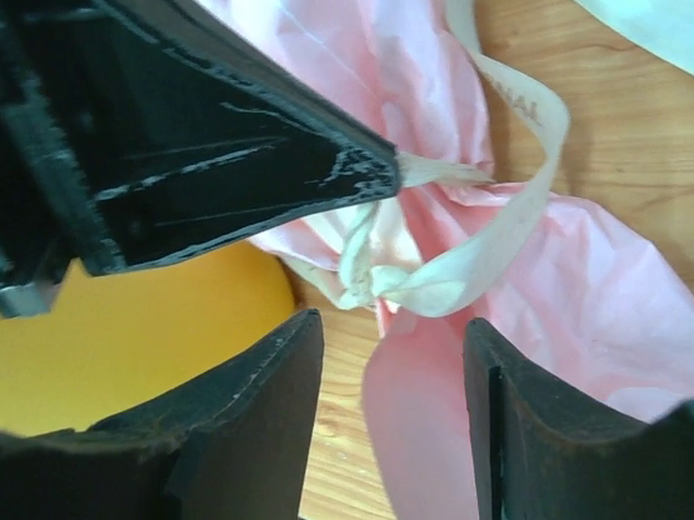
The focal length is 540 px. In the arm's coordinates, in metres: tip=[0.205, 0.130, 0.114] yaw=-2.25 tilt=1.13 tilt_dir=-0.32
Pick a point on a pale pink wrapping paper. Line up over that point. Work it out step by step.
Pale pink wrapping paper: at (592, 304)
Spot straight below the gripper: (544, 323)
Gap right in the picture ≈ 0.028 m
Gap up in the picture ≈ 0.007 m
Picture right, in the arm's axes = (cos(yaw), sin(yaw)) = (cos(-2.25), sin(-2.25)) = (-0.628, -0.778)
Picture up, in the arm's axes = (-sin(yaw), cos(yaw)) = (0.778, -0.628)
Move = gap right * picture right + gap up * picture up = 0.028 * (-0.628, -0.778) + 0.007 * (0.778, -0.628) = (-0.012, -0.026) m
Target = tip + move = (0.205, 0.130) + (-0.012, -0.026) = (0.193, 0.104) m
Distance to move = sqrt((-0.012)^2 + (-0.026)^2) = 0.029 m
Lined up before moving (within 0.02 m)? 0.029 >= 0.02, so no
